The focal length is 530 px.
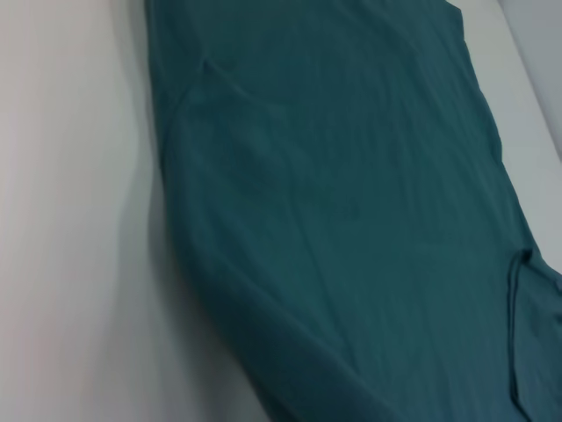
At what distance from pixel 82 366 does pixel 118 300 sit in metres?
0.027

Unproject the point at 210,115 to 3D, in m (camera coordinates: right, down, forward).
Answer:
(-0.032, -0.049, 0.264)

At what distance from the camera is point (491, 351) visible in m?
0.409

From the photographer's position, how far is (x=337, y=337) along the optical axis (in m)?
0.274

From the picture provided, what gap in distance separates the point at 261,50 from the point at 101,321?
0.683 feet

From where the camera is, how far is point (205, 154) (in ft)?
0.818

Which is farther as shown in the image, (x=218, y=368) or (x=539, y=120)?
(x=539, y=120)

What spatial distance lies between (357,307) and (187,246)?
0.400ft

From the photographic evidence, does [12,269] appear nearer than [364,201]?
Yes

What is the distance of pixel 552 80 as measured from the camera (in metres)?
1.002

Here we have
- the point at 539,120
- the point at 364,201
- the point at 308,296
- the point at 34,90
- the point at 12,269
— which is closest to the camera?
the point at 12,269

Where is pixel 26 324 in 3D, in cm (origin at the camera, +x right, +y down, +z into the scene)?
(-7.6, 3.4, 16.6)

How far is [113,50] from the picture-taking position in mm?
240

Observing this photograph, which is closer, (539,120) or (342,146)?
(342,146)

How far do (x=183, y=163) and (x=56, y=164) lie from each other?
56mm

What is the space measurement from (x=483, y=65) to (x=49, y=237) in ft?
2.433

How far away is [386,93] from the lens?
45.8cm

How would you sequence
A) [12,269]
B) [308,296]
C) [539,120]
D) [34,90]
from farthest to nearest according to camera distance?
[539,120] → [308,296] → [34,90] → [12,269]

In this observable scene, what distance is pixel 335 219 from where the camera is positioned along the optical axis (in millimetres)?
318

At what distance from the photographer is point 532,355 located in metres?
0.466

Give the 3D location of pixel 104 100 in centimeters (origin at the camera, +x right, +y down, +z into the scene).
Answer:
(-7.1, -4.7, 22.4)

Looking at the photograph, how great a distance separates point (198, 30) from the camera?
284 millimetres

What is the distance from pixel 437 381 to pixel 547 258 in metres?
0.368
